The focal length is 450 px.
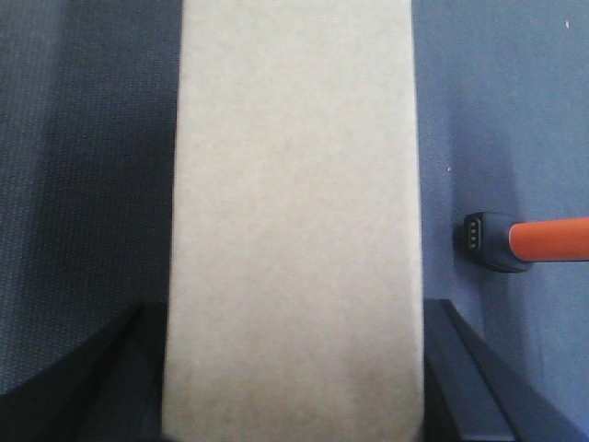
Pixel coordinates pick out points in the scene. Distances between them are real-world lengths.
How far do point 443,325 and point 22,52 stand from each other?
23.8 cm

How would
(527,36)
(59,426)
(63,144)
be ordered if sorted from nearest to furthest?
(59,426) → (63,144) → (527,36)

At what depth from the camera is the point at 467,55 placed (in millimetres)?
362

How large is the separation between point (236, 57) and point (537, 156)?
39.6 cm

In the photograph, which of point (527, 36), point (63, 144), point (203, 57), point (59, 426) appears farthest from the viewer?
point (527, 36)

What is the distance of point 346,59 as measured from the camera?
82 mm

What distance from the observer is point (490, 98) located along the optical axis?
37.6 cm

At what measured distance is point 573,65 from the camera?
566 millimetres

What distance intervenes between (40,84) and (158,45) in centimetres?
7.3

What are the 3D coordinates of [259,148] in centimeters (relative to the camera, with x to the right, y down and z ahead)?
(-0.5, -0.9, 8.0)

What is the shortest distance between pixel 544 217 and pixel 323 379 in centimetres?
48.5

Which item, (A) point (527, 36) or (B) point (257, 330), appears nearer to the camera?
(B) point (257, 330)

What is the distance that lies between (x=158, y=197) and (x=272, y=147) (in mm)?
191

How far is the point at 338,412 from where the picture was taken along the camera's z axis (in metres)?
0.072

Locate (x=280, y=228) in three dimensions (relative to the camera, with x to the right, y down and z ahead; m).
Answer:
(-0.001, 0.004, 0.077)

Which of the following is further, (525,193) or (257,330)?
(525,193)

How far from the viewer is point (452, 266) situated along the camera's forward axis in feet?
1.276

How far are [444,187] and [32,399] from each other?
15.23 inches

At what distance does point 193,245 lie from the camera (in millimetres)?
78

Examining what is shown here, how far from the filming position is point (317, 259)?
0.076 meters

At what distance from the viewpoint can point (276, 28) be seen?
0.084 m

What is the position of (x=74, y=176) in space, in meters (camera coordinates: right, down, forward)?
(-0.108, -0.013, 0.233)

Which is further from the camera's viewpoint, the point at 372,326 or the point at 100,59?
the point at 100,59
